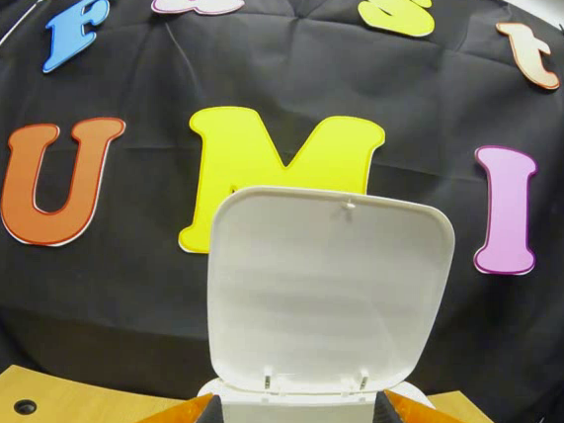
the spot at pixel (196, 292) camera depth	52.2 centimetres
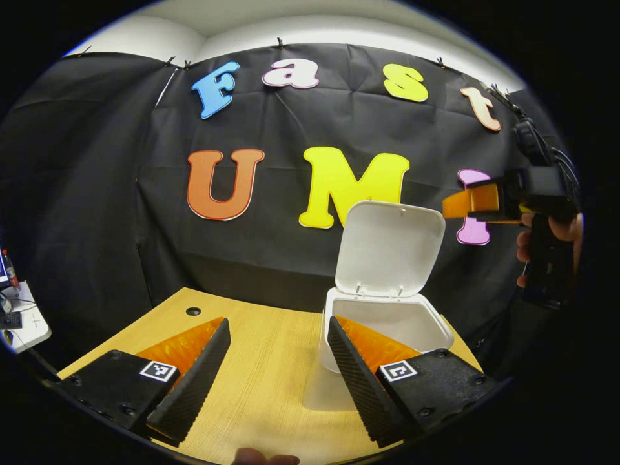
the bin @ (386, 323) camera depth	37.3 centimetres
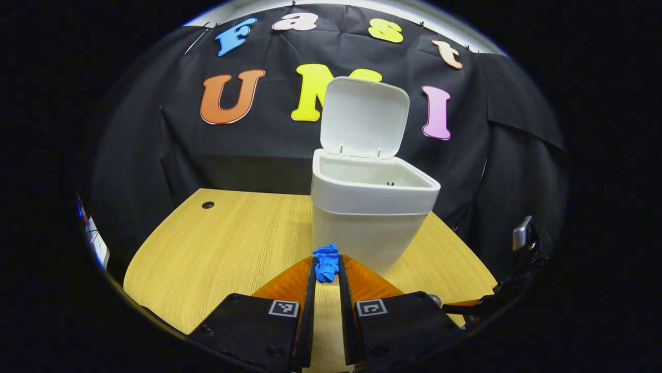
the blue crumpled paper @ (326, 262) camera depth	12.6 centimetres
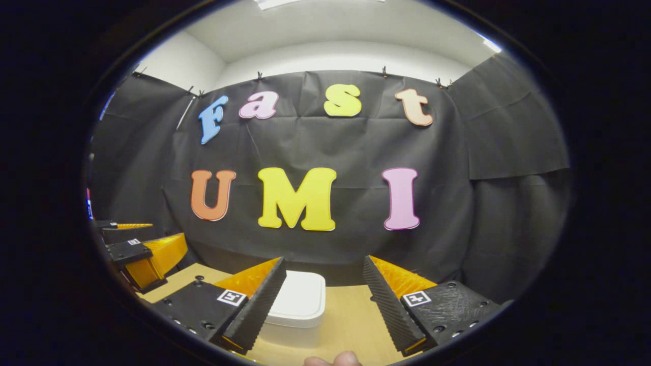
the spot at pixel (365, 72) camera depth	72.7 centimetres
